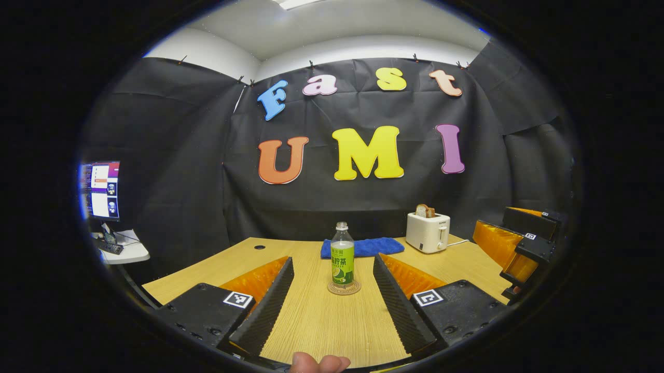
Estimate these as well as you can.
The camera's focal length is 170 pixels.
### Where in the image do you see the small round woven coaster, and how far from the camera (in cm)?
(344,288), 34.3 centimetres

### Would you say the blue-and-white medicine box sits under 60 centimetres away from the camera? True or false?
I can't see the blue-and-white medicine box here.

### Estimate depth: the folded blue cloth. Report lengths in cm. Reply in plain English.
60.2 centimetres, roughly.

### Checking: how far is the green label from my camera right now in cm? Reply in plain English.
Maybe 35.1 centimetres.

